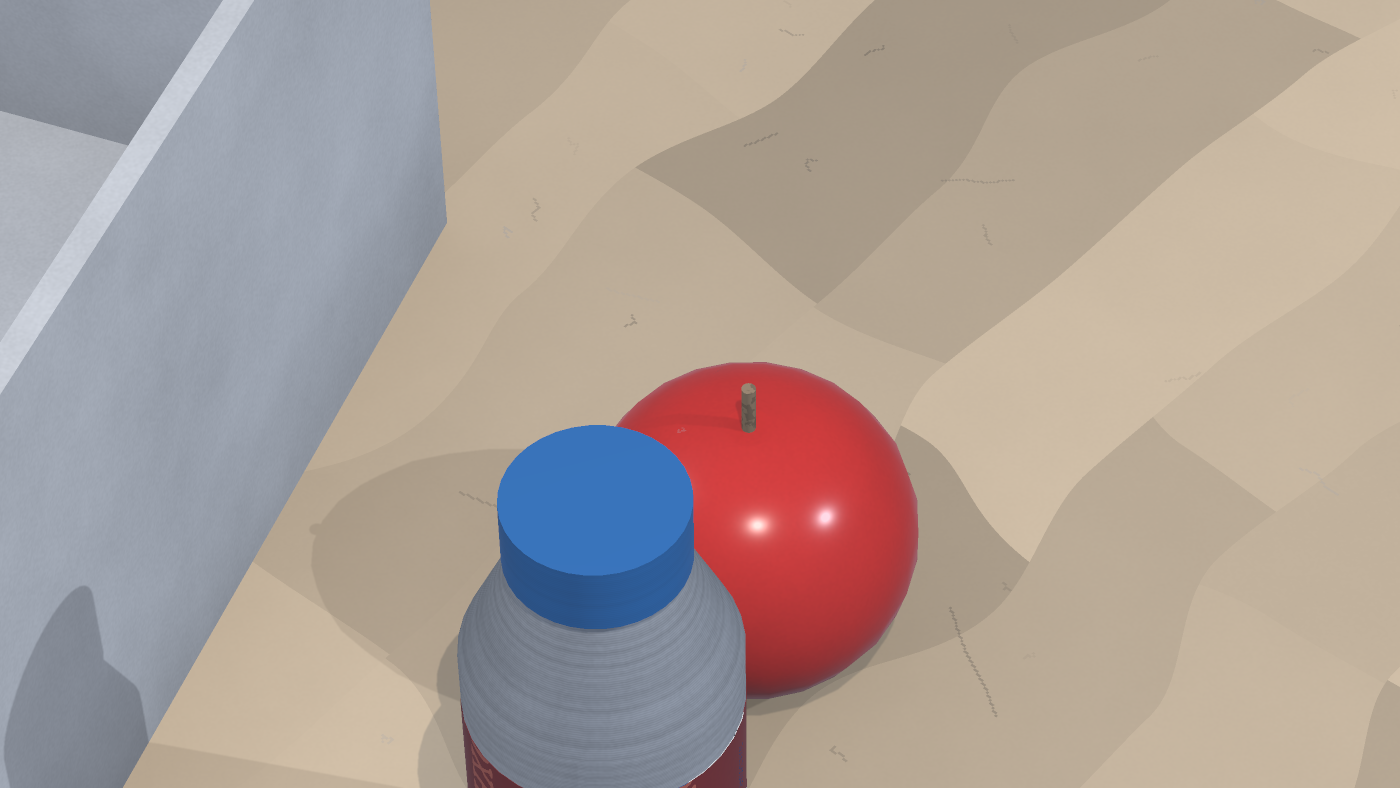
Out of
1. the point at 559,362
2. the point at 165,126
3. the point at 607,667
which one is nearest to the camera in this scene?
the point at 607,667

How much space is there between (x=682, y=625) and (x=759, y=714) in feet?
0.375

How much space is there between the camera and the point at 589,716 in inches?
26.35

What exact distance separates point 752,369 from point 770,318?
0.259 ft

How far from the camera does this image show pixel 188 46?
84.4 cm

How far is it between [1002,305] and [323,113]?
0.484 feet

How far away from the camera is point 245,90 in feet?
2.423

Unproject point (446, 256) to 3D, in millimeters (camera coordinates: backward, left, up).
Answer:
(-856, 50, 27)

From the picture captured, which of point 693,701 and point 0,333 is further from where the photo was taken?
point 0,333

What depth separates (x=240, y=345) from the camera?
30.28 inches

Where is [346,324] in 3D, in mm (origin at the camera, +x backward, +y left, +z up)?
(-821, 67, 13)

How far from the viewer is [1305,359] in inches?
32.92

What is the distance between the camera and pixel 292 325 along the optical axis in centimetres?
79.2

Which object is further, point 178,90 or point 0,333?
point 0,333

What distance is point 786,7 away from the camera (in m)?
0.903

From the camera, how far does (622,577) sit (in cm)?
65.2

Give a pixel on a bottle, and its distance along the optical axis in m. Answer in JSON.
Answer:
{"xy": [601, 628], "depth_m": 0.661}

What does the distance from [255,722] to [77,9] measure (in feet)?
0.513
